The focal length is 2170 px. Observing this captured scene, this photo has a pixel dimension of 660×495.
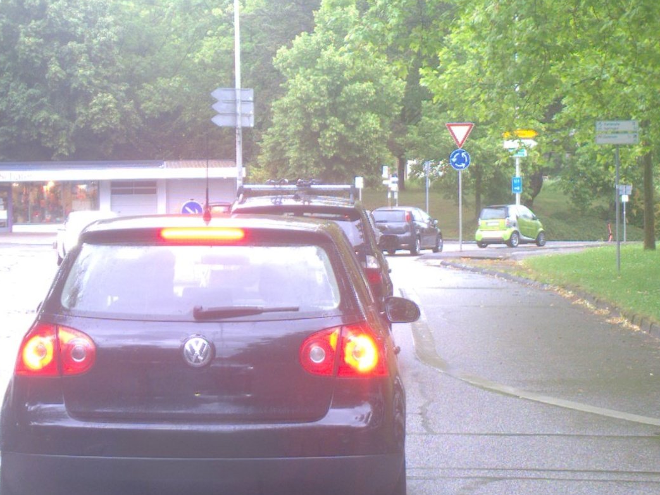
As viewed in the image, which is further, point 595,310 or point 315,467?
point 595,310

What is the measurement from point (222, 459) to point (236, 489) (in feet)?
0.44

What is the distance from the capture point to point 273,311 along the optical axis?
864 centimetres

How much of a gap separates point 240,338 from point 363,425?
2.00ft

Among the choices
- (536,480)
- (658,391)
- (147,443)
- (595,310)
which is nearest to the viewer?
(147,443)

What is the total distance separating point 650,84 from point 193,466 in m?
38.4

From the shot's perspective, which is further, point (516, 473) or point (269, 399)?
point (516, 473)

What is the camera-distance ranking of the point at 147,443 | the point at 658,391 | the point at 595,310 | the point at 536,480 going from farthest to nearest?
1. the point at 595,310
2. the point at 658,391
3. the point at 536,480
4. the point at 147,443

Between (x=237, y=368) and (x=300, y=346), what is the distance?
26cm

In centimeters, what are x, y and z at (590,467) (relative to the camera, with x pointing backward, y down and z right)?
(-1293, 130, 155)

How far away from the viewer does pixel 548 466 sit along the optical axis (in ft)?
42.2

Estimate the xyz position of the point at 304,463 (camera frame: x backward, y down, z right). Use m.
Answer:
(-8.52, 0.84, -0.10)

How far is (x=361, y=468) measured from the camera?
8.59 m

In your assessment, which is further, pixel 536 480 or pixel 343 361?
pixel 536 480

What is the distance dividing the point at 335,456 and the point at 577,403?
344 inches

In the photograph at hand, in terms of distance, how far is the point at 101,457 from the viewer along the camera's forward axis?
8.58 m

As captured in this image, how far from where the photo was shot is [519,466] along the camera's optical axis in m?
12.8

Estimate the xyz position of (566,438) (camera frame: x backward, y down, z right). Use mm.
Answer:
(-14424, 1263, 1574)

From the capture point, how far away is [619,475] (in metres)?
12.6

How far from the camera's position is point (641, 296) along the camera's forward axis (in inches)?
1301

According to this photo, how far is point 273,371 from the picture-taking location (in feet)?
28.1

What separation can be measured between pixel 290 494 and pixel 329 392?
44 cm

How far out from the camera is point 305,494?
8.46 m
